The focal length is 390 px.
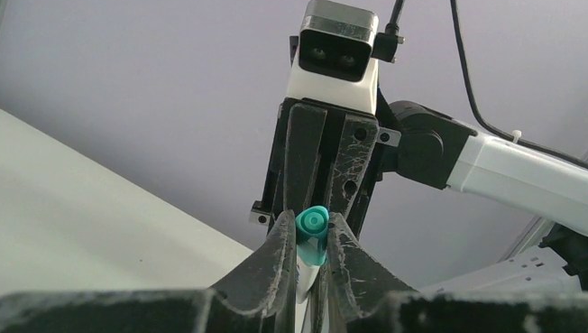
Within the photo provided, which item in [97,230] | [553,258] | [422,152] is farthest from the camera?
[97,230]

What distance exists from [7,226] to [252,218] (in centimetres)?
37.1

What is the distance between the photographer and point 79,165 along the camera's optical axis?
66.5 cm

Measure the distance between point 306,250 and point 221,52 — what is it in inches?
23.57

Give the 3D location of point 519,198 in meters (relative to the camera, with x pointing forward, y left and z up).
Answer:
(0.333, -0.202, -0.029)

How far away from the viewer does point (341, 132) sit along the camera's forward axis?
0.231 m

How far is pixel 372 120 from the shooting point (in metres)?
0.229

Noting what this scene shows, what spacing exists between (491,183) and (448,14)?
1.277ft

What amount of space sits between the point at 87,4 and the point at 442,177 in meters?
0.666

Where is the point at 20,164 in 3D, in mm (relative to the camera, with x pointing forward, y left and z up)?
(590, 401, 2)

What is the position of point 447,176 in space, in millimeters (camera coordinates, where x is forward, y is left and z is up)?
(320, -130, -8)

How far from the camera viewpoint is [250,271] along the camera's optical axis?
0.295 feet

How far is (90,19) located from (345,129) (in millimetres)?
642

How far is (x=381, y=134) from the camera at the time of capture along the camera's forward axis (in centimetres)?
24.4

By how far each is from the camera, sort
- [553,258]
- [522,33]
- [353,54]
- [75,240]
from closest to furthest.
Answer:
[353,54]
[553,258]
[75,240]
[522,33]

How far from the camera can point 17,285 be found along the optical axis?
41.6cm

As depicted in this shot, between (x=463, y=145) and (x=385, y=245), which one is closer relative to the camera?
(x=463, y=145)

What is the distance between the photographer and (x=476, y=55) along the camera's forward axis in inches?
24.22

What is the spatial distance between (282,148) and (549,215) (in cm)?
26.3

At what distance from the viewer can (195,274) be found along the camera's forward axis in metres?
0.567

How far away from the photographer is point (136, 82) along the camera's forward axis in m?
0.709

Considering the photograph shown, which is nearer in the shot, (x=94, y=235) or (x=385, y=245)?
(x=94, y=235)

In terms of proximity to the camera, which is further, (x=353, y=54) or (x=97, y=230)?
(x=97, y=230)
